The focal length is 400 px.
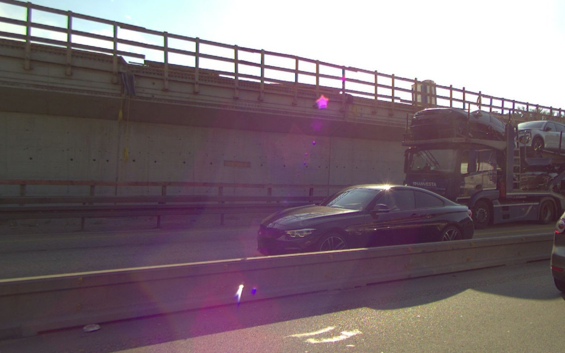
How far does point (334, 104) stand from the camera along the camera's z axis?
60.3ft

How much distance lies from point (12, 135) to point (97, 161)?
2.63 meters

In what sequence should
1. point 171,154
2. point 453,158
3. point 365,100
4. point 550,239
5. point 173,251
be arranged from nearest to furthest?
point 550,239, point 173,251, point 453,158, point 171,154, point 365,100

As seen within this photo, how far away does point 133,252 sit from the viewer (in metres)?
7.66

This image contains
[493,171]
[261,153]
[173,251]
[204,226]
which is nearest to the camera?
[173,251]

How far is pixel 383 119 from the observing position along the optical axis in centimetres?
1983

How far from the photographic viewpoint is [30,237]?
9209 millimetres

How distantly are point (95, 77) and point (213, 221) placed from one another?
6.06m

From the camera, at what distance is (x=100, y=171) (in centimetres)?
1473

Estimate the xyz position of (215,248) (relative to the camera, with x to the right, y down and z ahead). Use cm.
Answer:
(-137, 142, 823)

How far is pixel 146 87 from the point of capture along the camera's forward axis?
1444 cm

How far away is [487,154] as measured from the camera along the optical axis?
524 inches

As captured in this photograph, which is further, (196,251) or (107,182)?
(107,182)

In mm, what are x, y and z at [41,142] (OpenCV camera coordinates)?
(-8148, -1117, 13866)

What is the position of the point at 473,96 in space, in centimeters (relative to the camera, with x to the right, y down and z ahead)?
(1114, -445, 2317)

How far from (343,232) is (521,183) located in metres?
10.5

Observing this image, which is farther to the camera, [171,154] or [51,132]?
[171,154]

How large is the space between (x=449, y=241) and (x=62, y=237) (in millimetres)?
8378

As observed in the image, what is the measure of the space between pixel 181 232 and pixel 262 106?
299 inches

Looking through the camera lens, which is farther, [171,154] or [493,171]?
[171,154]

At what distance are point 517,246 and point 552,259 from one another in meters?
3.36

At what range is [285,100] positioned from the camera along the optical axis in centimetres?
1720

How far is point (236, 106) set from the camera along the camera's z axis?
16.1 m
